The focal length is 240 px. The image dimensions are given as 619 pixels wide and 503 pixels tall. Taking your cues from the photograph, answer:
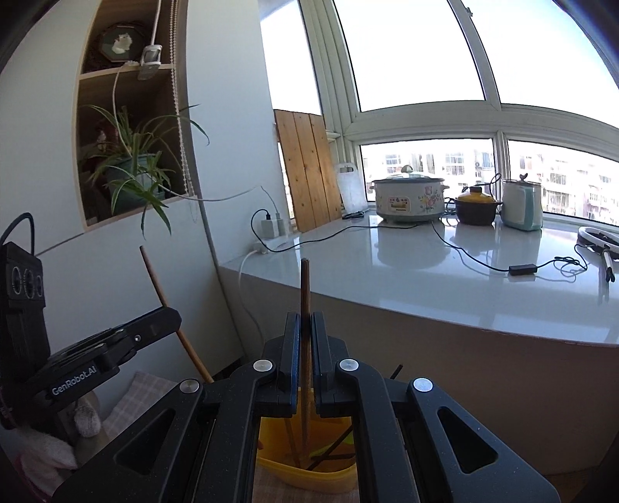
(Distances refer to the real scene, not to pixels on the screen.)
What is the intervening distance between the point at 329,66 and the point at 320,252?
94.6 centimetres

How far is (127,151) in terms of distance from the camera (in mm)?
362

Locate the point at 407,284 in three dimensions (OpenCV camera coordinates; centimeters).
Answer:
(17.1, 4.7, 37.4)

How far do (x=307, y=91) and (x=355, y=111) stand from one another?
9.33 inches

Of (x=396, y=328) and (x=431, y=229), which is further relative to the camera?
(x=431, y=229)

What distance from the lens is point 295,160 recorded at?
2.519ft

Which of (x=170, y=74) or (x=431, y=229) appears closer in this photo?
(x=170, y=74)

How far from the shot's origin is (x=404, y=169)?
2.451ft

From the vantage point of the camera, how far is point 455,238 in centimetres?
53.9

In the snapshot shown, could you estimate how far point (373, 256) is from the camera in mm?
519

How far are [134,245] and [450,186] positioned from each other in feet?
3.627

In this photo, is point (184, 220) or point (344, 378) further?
point (184, 220)

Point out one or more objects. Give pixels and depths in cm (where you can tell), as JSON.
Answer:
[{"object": "wooden board", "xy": [309, 173], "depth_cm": 82.5}, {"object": "potted plant", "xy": [132, 173]}, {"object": "slow cooker", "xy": [408, 199], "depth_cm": 68.2}, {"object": "white counter", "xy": [445, 279], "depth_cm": 36.2}, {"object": "brown pot", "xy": [476, 209], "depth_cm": 60.9}, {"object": "dark brown chopstick", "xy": [305, 286]}]

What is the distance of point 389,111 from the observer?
2.734 ft

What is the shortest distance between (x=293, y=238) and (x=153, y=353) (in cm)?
54.1

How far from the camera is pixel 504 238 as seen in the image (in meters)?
0.481

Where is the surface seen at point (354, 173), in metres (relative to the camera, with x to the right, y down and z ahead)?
(0.226, -0.383, 1.036)

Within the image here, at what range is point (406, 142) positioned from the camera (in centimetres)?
88.5
